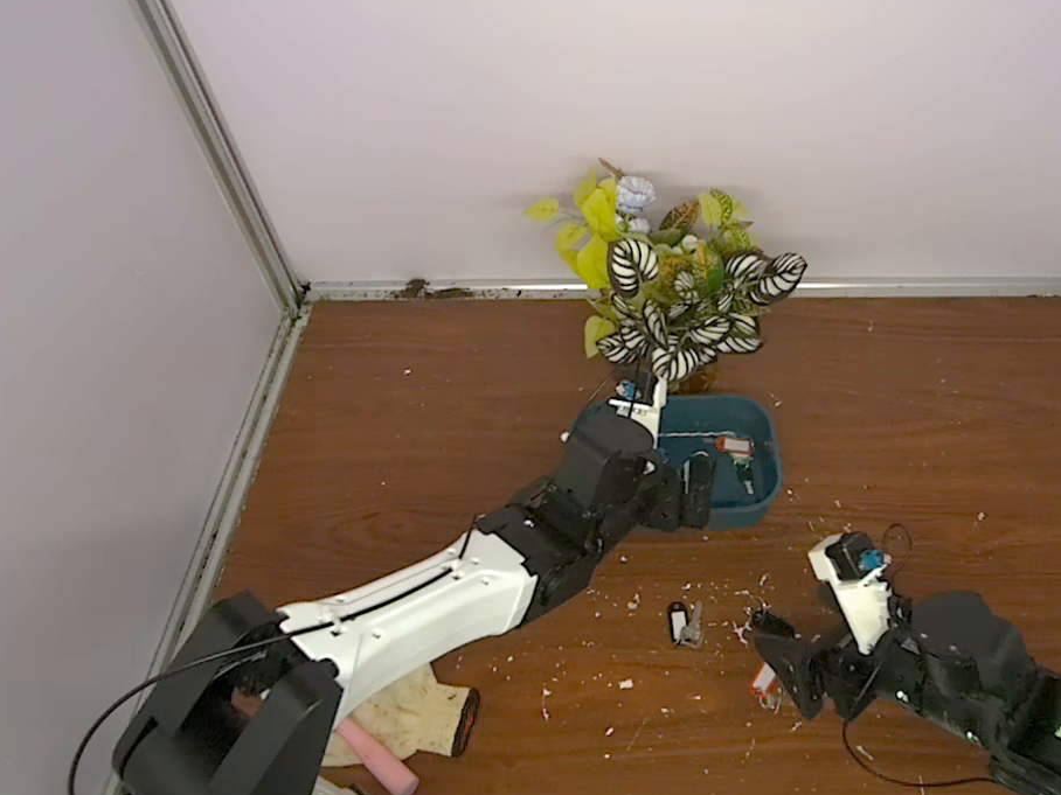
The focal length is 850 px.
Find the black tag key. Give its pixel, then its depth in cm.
(684, 625), 91.4 cm
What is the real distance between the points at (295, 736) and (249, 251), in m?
0.90
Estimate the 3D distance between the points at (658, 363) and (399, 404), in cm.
42.0
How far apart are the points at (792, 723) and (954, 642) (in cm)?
31.7
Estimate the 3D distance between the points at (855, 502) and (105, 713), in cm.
78.2
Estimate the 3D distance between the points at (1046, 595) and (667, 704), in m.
0.45
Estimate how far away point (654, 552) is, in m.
0.97
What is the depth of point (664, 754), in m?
0.83
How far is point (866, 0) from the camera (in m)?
0.98
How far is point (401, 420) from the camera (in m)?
1.12
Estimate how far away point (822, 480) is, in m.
1.04
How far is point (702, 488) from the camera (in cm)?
77.9
